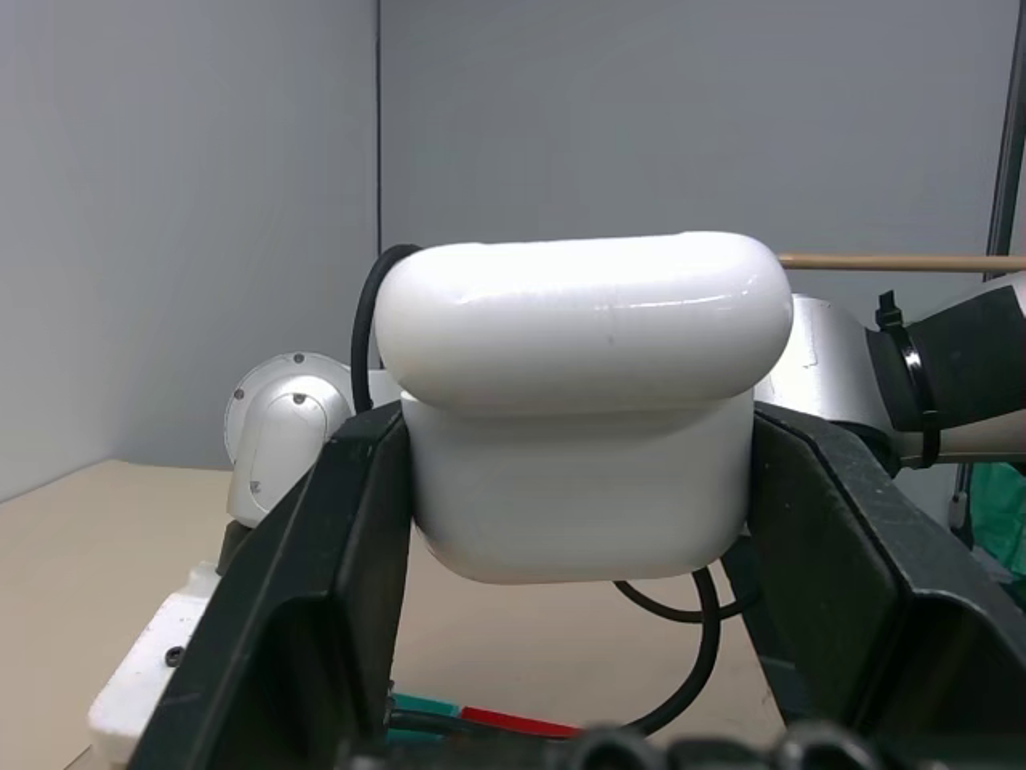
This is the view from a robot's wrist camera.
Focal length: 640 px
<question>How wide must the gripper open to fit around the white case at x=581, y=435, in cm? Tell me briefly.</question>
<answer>The true width of the white case at x=581, y=435 is 4.7 centimeters.</answer>
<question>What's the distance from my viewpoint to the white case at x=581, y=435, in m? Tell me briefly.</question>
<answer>Relative to the camera, the white case at x=581, y=435 sits at a depth of 0.085 meters.</answer>
